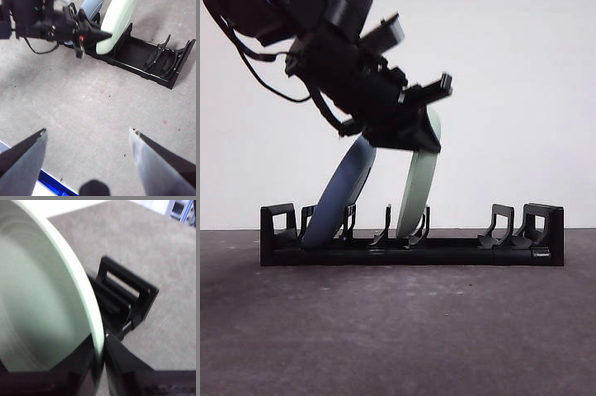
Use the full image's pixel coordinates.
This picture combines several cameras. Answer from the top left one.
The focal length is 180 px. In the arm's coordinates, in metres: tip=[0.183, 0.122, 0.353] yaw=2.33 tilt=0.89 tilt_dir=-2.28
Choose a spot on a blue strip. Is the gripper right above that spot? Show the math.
Blue strip: at (52, 183)
Going straight down, the gripper lands at: (107, 180)
Offset right in the image ~ -0.133 m
Offset up in the image ~ -0.005 m
Image right, in the arm's axes = (cos(yaw), sin(yaw)) = (cos(2.33), sin(2.33)) = (-0.688, 0.725)
Image up, in the arm's axes = (-sin(yaw), cos(yaw)) = (-0.725, -0.688)
Move = offset right * image right + offset up * image up = -0.133 * (-0.688, 0.725) + (-0.005) * (-0.725, -0.688) = (0.095, -0.093) m
Target = tip + move = (0.183, 0.122) + (0.095, -0.093) = (0.278, 0.029) m
Length of the move = sqrt(0.095**2 + (-0.093)**2) = 0.133 m
Lined up (within 0.02 m)? 0.133 >= 0.02, so no
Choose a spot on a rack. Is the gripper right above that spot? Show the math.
Rack: at (154, 61)
Going straight down, the gripper lands at: (107, 180)
Offset right in the image ~ 0.140 m
Offset up in the image ~ 0.294 m
Image right, in the arm's axes = (cos(yaw), sin(yaw)) = (cos(2.33), sin(2.33)) = (-0.688, 0.725)
Image up, in the arm's axes = (-sin(yaw), cos(yaw)) = (-0.725, -0.688)
Move = offset right * image right + offset up * image up = 0.140 * (-0.688, 0.725) + 0.294 * (-0.725, -0.688) = (-0.309, -0.101) m
Target = tip + move = (0.183, 0.122) + (-0.309, -0.101) = (-0.126, 0.021) m
Length of the move = sqrt((-0.309)**2 + (-0.101)**2) = 0.325 m
Lined up (within 0.02 m)? 0.325 >= 0.02, so no
